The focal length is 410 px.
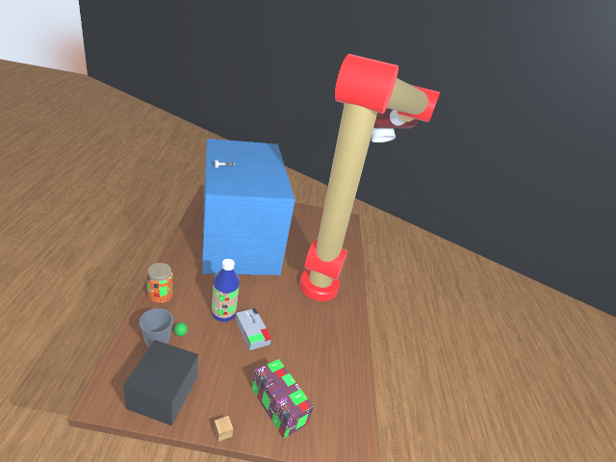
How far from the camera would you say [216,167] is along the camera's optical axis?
119.8 cm

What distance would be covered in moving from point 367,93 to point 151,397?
731 mm

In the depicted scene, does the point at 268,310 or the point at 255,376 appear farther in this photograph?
the point at 268,310

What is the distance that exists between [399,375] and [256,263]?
4.278 feet

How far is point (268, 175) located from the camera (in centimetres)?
122.2

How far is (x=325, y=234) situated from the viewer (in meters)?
1.102

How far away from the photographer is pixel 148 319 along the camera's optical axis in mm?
989

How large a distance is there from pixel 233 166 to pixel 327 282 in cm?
44.9

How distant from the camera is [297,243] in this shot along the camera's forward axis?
4.762 feet

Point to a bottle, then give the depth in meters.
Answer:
[225,292], 1.035 meters

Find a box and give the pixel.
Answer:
[281,397]

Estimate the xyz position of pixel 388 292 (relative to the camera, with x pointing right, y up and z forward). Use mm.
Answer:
(514, -395, 2710)

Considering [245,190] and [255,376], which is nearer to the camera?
[255,376]

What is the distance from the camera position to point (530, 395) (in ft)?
7.399

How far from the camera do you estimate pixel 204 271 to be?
1230mm

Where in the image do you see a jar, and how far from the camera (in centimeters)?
(159, 283), 105.7 centimeters

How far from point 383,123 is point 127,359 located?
1059 millimetres

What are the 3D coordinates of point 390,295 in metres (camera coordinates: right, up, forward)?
(0.521, -0.415, 2.683)

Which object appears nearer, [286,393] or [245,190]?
[286,393]

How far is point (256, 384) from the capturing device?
0.924 m
